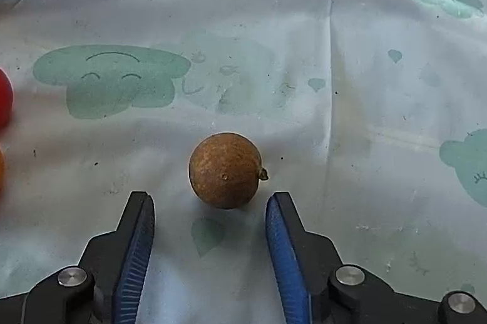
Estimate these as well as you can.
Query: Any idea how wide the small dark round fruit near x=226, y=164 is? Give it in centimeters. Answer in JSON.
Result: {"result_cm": 2.3}
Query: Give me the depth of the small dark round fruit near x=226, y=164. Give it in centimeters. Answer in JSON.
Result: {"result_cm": 11.6}
